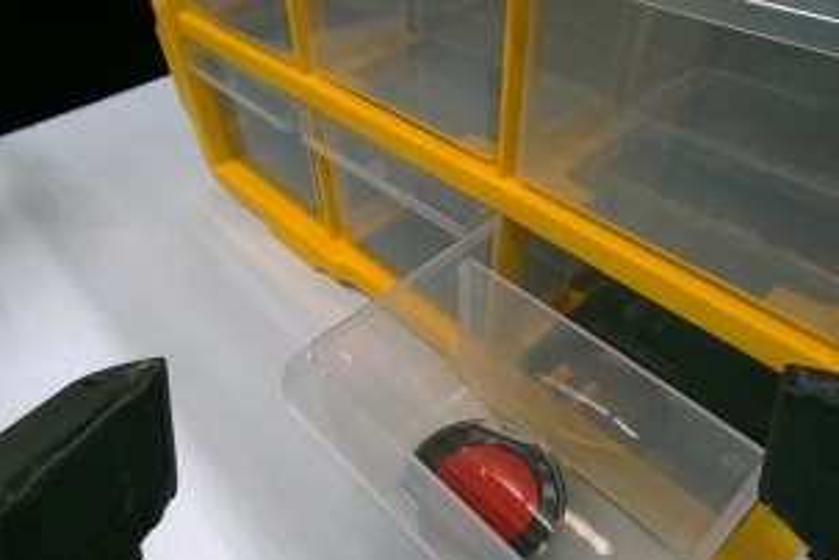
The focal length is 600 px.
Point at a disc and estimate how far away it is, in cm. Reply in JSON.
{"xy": [494, 489], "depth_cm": 22.4}
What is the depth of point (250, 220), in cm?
40.4
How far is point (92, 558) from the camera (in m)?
0.069
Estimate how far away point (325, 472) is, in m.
0.271
